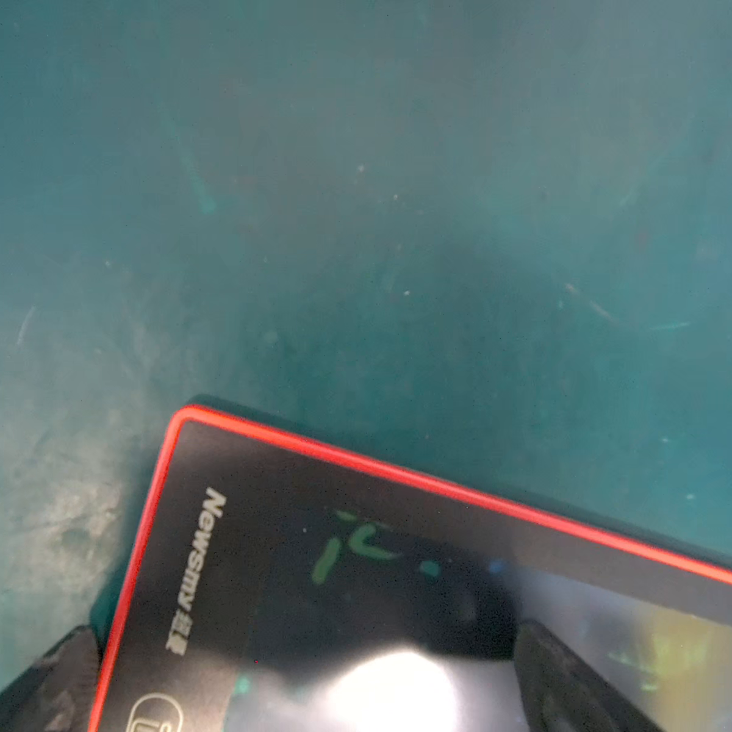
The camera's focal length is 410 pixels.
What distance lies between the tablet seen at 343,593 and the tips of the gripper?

13mm.

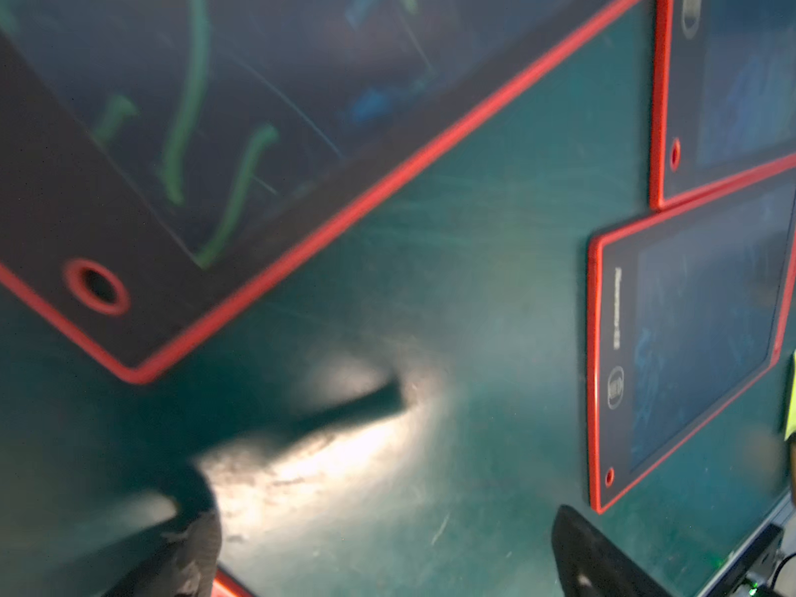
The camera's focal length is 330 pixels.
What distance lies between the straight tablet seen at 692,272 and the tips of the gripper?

200mm.

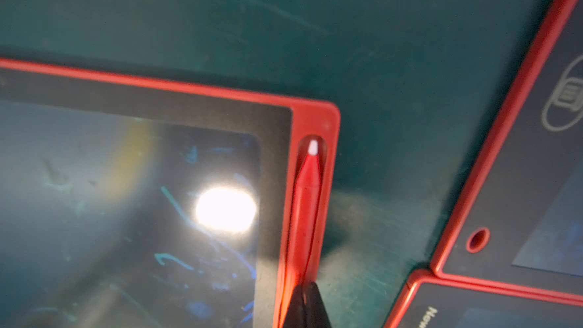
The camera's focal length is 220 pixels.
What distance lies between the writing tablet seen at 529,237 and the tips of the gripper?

90mm.

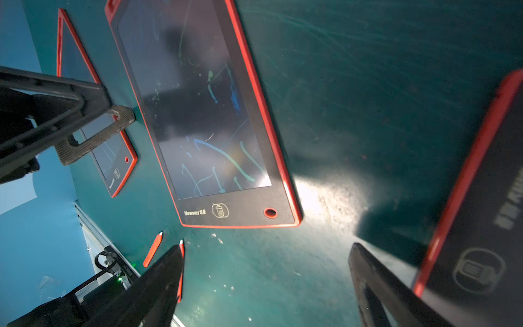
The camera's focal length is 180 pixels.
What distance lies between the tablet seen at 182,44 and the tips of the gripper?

150mm.

